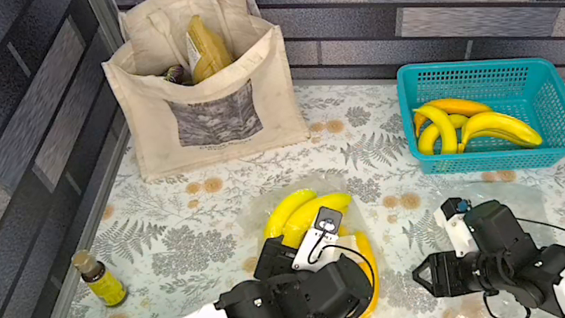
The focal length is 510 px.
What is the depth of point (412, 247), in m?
0.96
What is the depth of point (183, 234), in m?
0.98
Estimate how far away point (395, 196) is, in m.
1.03
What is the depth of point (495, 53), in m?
1.22
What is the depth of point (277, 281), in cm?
69.2
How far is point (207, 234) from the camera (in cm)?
98.0
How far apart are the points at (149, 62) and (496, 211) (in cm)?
74.0
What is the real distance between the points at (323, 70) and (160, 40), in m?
0.39
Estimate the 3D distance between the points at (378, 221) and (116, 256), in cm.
49.9
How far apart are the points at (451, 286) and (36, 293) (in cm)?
70.8
